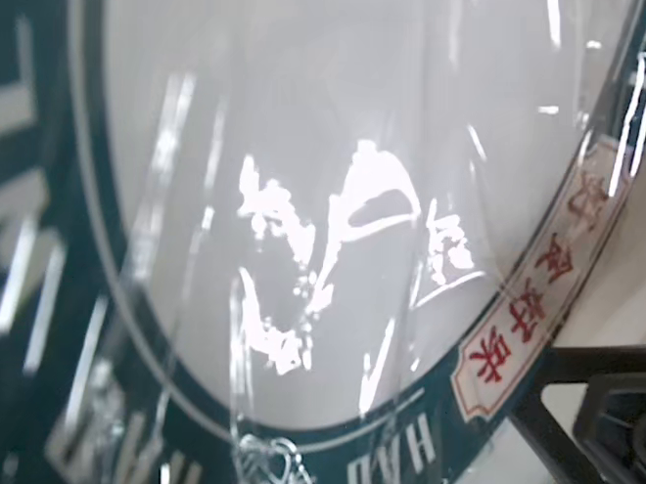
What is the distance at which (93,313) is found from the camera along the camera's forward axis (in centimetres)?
7.4

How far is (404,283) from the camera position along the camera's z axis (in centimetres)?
12.2

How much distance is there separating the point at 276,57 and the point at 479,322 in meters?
0.106

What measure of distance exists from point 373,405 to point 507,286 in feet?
0.195

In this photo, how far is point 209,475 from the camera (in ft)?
0.328

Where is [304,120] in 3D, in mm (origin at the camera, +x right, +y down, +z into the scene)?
(-2, -13, 82)

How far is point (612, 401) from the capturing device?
0.159m

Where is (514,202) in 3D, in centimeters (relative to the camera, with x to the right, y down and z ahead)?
(4.6, -0.8, 15.5)

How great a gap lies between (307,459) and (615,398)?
87mm

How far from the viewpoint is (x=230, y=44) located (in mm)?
68

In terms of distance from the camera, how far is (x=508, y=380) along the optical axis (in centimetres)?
18.4

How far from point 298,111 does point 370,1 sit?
0.015 m

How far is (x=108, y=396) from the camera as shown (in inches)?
3.17

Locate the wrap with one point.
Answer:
(315, 242)

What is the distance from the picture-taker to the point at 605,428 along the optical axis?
0.160m
